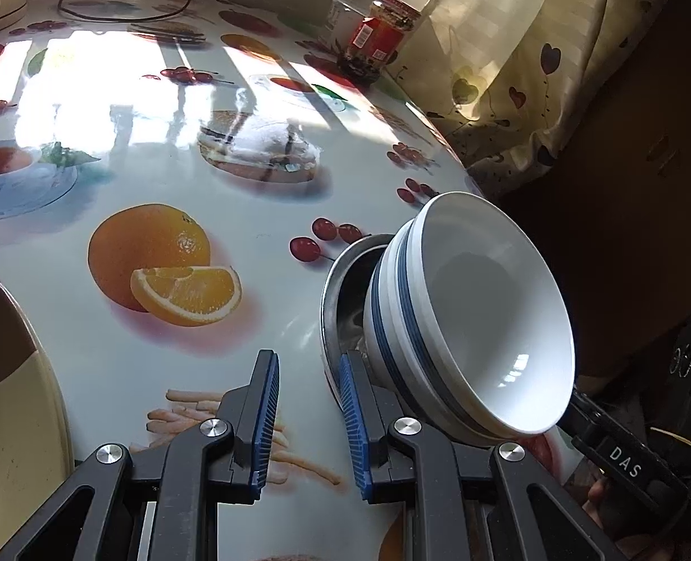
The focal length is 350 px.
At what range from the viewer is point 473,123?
0.582 m

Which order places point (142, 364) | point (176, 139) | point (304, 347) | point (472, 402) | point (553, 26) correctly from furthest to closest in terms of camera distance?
point (553, 26) > point (176, 139) > point (304, 347) > point (142, 364) > point (472, 402)

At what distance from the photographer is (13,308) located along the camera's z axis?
0.075 meters

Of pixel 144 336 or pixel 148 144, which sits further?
pixel 148 144

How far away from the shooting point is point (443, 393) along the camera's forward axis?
0.349 feet

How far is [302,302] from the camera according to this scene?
18.5 centimetres

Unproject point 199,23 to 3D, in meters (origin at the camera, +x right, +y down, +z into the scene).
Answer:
(-0.171, -0.322, 0.312)

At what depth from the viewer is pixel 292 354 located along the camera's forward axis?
16.6 cm

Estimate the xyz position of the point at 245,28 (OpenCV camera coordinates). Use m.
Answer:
(-0.124, -0.340, 0.359)

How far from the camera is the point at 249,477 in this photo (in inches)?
2.57

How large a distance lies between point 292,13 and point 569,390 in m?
0.670

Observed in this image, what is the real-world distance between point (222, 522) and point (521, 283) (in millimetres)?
182

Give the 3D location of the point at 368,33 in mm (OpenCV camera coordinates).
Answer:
(39, -319, 364)

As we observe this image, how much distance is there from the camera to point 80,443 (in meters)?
0.092

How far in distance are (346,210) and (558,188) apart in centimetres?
91.9

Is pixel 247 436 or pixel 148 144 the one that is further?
pixel 148 144

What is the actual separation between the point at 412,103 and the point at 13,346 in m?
0.549

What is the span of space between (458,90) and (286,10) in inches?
13.55

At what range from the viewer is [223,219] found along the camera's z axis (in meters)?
0.184

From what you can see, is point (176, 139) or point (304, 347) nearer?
point (304, 347)

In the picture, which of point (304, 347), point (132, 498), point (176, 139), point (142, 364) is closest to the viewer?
point (132, 498)

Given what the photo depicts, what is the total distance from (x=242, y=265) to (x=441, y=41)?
59.2cm

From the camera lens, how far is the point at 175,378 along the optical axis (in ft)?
0.423
